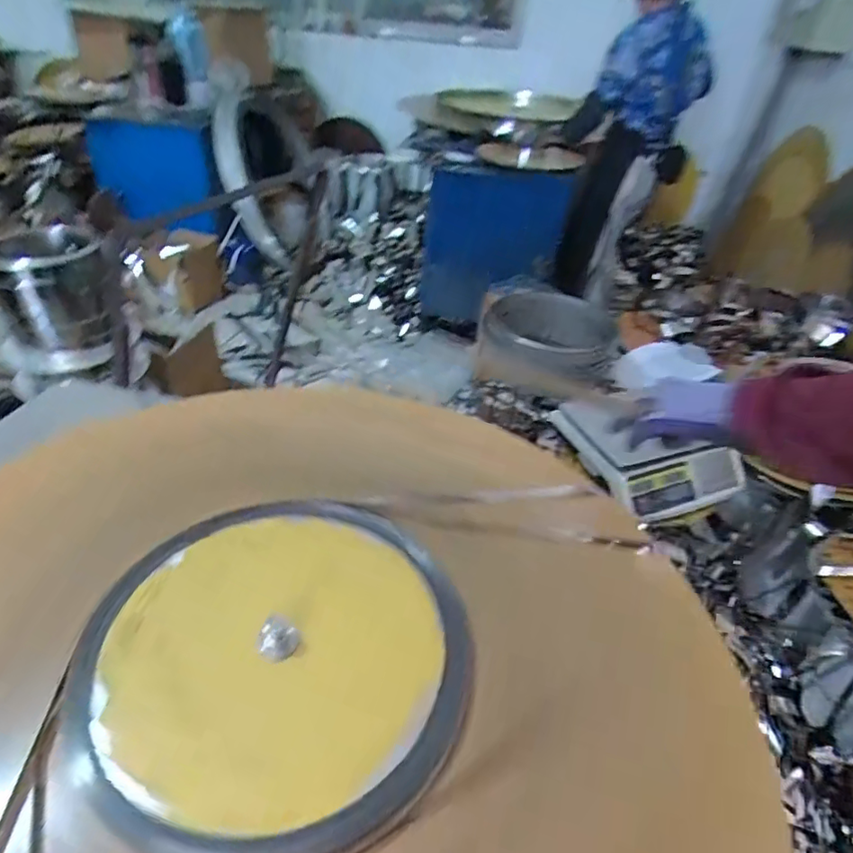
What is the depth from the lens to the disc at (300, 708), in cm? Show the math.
Edge pixels: (93, 674), (444, 672)
Real size across the view ≈ 31.2 cm
Size in pixels = √((444 − 93)² + (674 − 672)²) = 351 px
Focal length ≈ 550 px
Depth = focal length × real size ÷ size in pixels = 550 × 31.2 ÷ 351 = 48.9 cm
